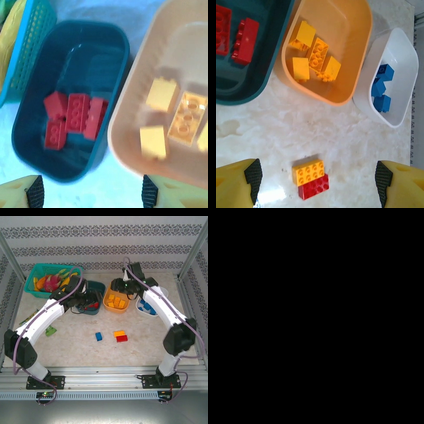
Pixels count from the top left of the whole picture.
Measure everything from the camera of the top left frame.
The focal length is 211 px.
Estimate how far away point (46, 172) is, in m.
0.31
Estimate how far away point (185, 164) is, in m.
0.28
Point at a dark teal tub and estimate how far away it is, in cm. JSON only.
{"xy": [81, 50], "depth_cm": 39.9}
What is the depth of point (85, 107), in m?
0.35
